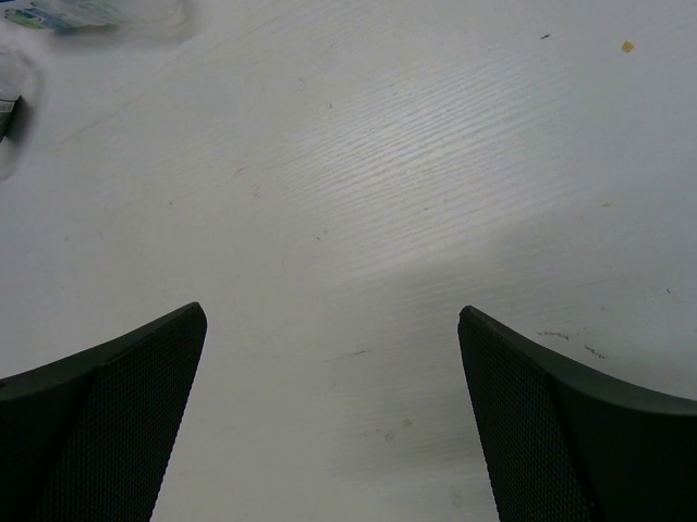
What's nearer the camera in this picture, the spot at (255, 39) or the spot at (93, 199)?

spot at (255, 39)

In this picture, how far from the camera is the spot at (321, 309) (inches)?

11.0

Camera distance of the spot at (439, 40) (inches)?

9.6

